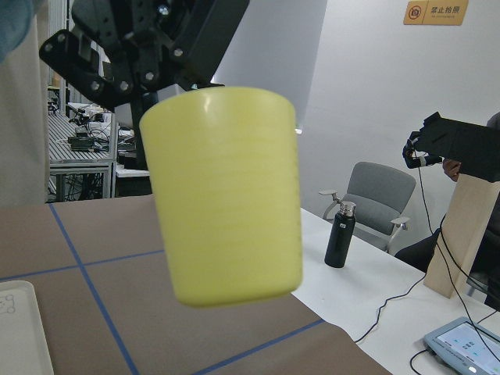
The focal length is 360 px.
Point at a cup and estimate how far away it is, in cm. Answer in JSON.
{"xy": [221, 144], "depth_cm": 14.5}
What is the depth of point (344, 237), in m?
1.22
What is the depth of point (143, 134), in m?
0.16
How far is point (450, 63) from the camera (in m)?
2.37
